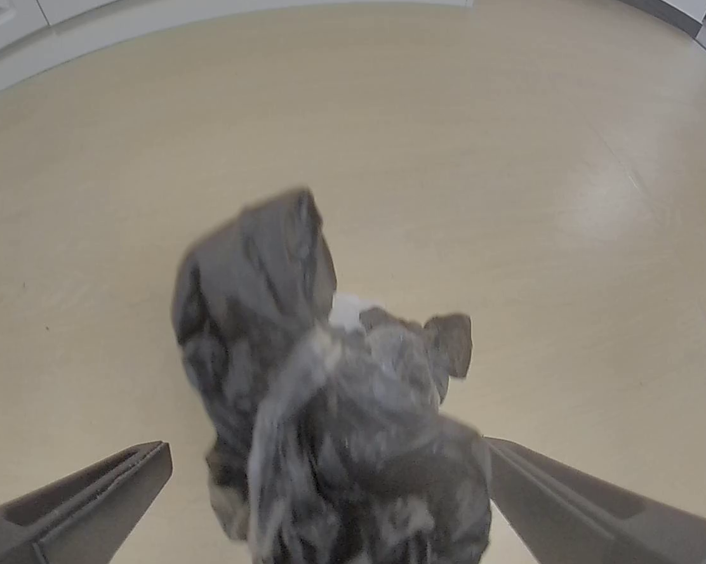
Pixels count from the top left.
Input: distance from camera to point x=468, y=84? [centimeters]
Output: About 37.6 centimeters.
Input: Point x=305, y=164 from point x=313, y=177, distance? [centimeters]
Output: It comes to 1.9 centimeters.
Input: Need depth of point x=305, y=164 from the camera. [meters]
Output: Its depth is about 0.290 meters.
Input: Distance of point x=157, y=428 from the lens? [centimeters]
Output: Looks like 18.1 centimeters.
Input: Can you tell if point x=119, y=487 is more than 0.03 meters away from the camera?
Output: Yes.
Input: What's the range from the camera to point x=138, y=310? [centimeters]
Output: 21.7 centimeters, roughly.
